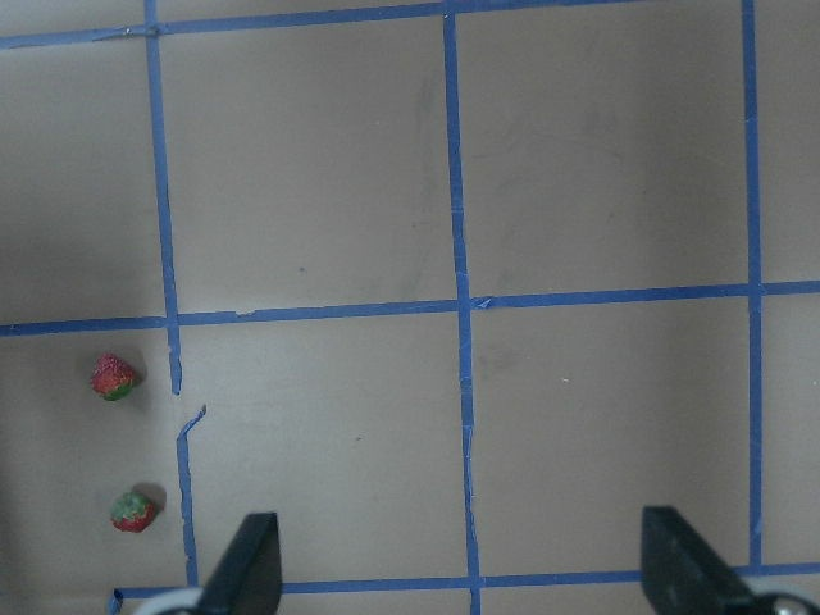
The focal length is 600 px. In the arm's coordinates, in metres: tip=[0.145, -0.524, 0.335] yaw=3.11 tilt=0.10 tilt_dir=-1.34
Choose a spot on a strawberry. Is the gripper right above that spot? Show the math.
Strawberry: at (115, 378)
Going straight down, the gripper lands at: (441, 375)
Gap right in the picture ≈ -0.270 m
Gap up in the picture ≈ 0.002 m
Picture right, in the arm's axes = (cos(yaw), sin(yaw)) = (cos(3.11), sin(3.11)) = (-1.000, 0.032)
Picture up, in the arm's axes = (-sin(yaw), cos(yaw)) = (-0.032, -1.000)
Move = gap right · picture right + gap up · picture up = -0.270 · (-1.000, 0.032) + 0.002 · (-0.032, -1.000) = (0.270, -0.011) m
Target = tip + move = (0.145, -0.524) + (0.270, -0.011) = (0.415, -0.535) m
Distance to move = √(0.270² + (-0.011)²) = 0.270 m
Lined up (within 0.02 m)? 0.270 ≥ 0.02, so no
